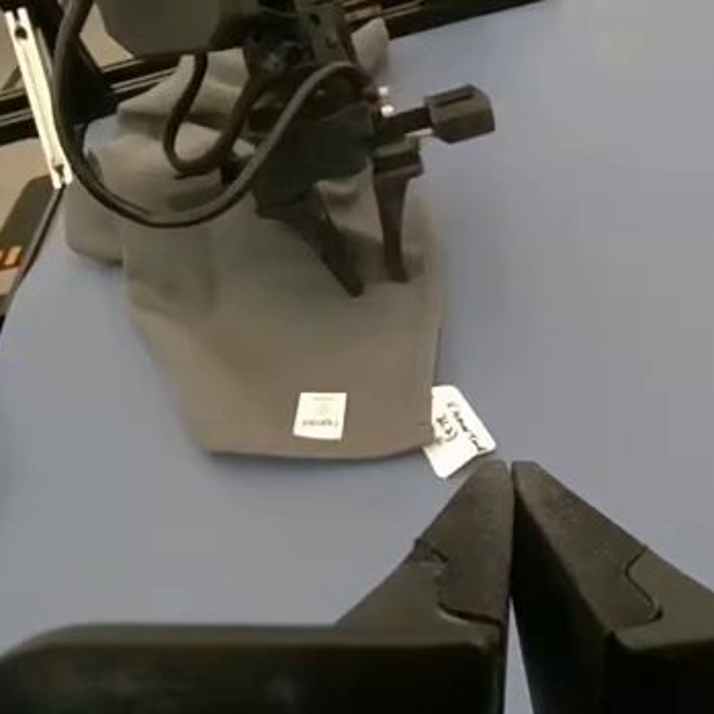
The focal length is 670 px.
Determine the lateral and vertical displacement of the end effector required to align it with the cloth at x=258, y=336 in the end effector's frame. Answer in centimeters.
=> left: 12.3 / down: 6.1
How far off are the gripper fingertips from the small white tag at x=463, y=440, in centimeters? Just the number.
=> 21.7
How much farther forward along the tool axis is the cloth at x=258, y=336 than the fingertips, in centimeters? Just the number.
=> 27.2
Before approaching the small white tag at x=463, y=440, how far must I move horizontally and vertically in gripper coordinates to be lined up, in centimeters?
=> left: 0.5 / down: 9.1
